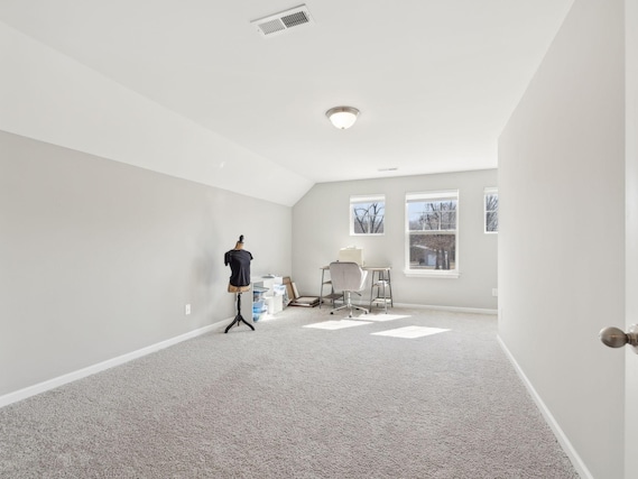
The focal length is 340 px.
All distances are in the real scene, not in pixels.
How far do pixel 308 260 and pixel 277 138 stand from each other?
3.22 m

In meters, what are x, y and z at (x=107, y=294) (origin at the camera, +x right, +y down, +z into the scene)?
(-1.97, 0.51, 3.22)

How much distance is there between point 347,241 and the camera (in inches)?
260

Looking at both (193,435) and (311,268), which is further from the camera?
(311,268)

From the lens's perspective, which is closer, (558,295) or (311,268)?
(558,295)

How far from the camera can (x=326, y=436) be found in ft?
6.75

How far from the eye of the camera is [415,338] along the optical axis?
420 cm

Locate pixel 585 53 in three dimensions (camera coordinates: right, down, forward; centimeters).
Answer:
(127, -88, 162)

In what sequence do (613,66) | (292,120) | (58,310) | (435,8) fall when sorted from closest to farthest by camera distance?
(613,66) → (435,8) → (58,310) → (292,120)

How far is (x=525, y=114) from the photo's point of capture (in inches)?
108

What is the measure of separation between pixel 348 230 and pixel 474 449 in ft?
16.0

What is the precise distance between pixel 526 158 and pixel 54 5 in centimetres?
319

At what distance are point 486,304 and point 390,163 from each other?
9.32 ft

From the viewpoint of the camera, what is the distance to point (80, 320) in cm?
299

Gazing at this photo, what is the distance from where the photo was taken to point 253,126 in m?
3.65

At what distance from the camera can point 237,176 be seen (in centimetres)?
489

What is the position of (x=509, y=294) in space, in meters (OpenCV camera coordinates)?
(1.86, 0.53, 3.34)

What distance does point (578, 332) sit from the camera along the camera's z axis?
5.68 feet

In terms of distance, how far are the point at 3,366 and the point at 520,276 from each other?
400cm

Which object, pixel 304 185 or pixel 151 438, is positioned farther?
pixel 304 185

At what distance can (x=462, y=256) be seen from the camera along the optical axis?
585cm

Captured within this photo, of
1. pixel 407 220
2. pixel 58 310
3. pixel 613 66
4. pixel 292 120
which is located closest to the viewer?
pixel 613 66

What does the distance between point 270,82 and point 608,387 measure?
2727 mm
